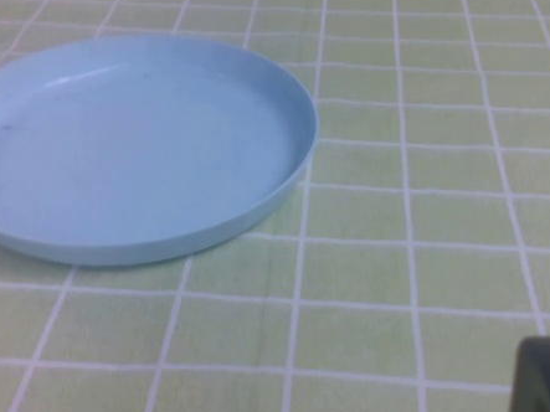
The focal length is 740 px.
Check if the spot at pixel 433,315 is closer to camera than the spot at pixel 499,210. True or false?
true
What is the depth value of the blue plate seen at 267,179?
35.7 cm
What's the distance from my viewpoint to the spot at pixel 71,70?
42.2 cm
